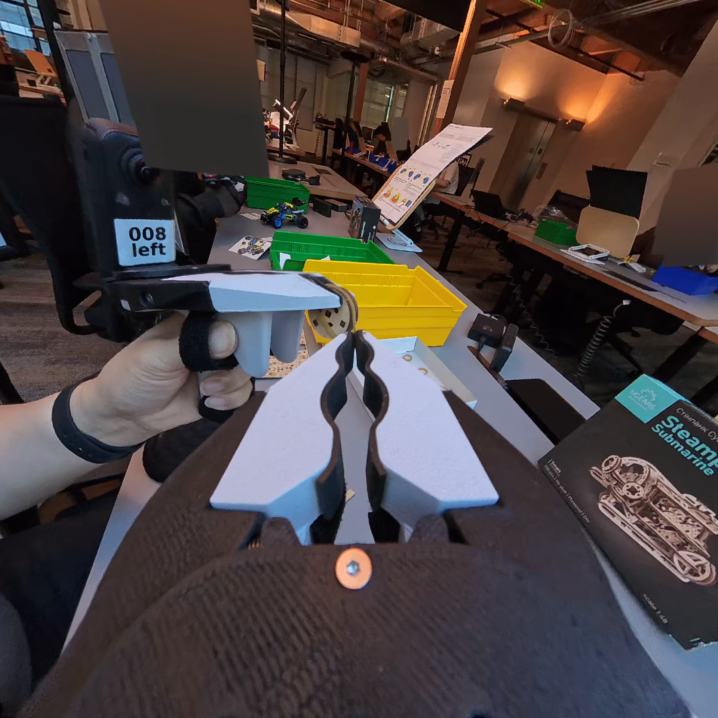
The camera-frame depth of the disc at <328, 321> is 15 centimeters.
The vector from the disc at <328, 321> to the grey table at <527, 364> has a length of 64 centimeters.
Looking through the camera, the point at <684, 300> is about 141 centimeters away.
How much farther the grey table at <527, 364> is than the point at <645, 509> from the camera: 34 centimeters.
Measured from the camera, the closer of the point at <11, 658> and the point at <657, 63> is the point at <11, 658>.
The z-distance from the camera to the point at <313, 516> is 7 centimeters.
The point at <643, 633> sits 29 centimeters from the camera.
